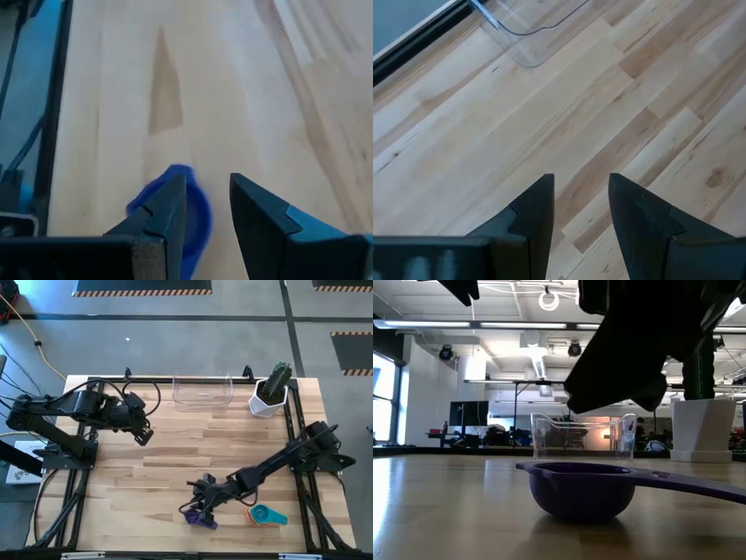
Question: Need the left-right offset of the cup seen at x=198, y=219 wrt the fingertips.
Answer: Left: 0.4 cm

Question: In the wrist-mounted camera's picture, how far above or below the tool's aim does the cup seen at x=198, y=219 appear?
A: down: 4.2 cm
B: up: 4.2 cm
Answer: A

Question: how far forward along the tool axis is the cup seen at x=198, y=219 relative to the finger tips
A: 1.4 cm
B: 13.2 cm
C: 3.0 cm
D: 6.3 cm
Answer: C

